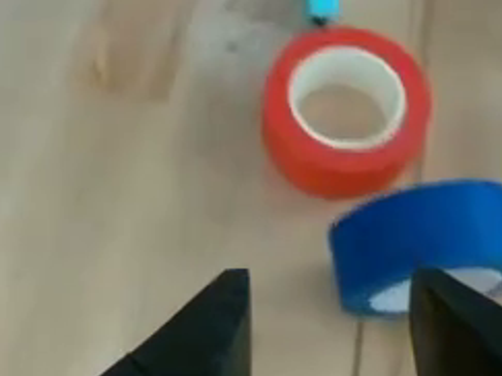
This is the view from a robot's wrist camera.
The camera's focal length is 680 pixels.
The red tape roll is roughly 0.06 metres across.
